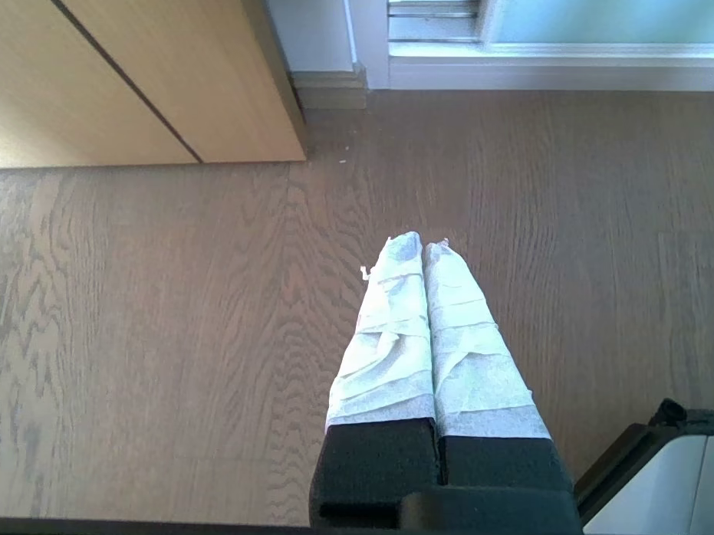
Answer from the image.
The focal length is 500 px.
how far away is the spot at pixel (333, 265) from the spot at pixel (67, 292)
Give it in centimeters.
~38.5 cm.
What's the depth of the spot at pixel (543, 80) in this frame in centimeters?
~73.8 cm.
Compare the depth of the spot at pixel (634, 408) and the spot at pixel (259, 62). Which is farther?
The spot at pixel (634, 408).
I'm checking: the spot at pixel (67, 292) further than 100 cm from the camera?
Nope.
I'd like to know the distance between the spot at pixel (580, 316) and the spot at pixel (259, 62). Give it in centimeters.
~51.6 cm.
Tell me the distance between the spot at pixel (428, 122) and the spot at pixel (634, 408). Give it in centimeters.
~49.3 cm.
